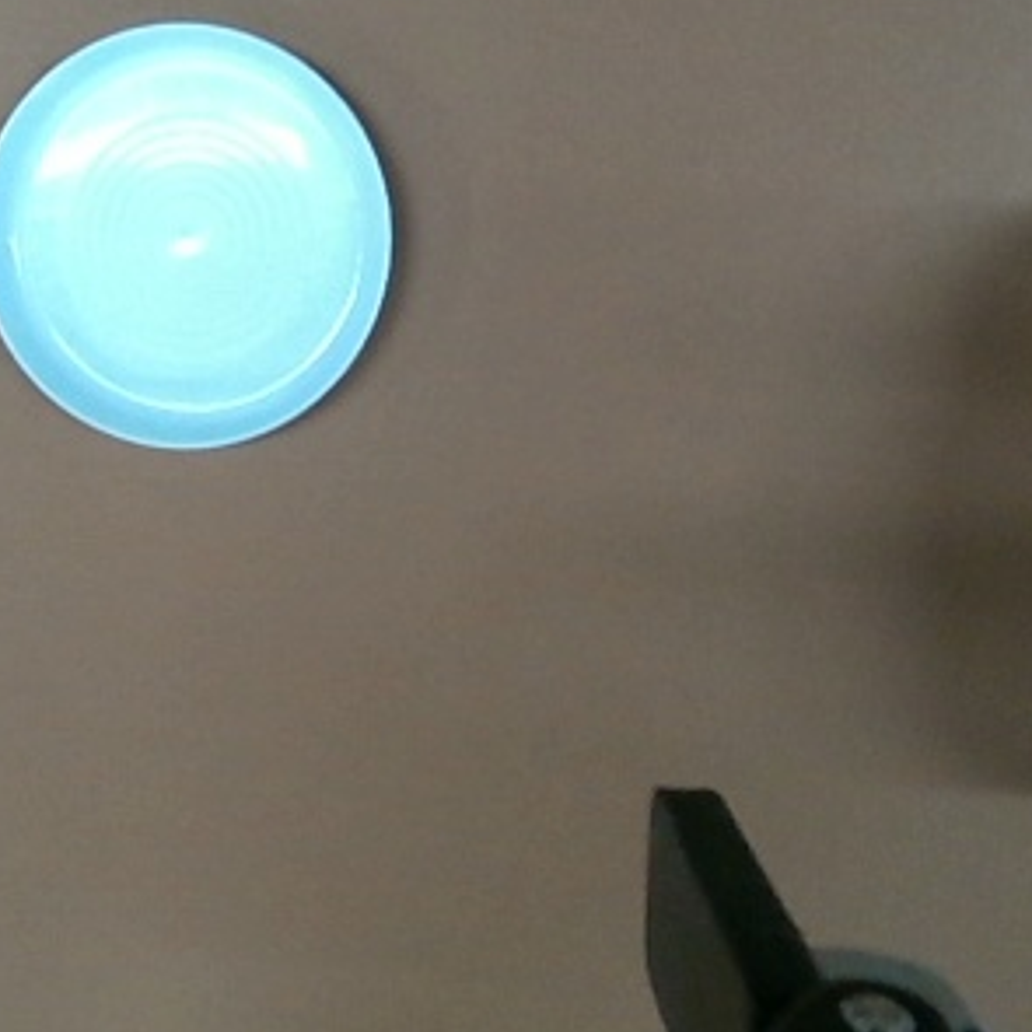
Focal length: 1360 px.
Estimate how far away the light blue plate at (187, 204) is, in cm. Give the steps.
Real size ≈ 18.4 cm
Edge pixels: (183, 26), (183, 446)
Size in the image = 446 − 26 = 420 px
Distance from the camera = focal length × real size ÷ size in the image = 1360 × 18.4 ÷ 420 = 59.6 cm
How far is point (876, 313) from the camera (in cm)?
57.9
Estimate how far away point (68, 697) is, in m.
0.638
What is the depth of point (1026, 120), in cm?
56.4
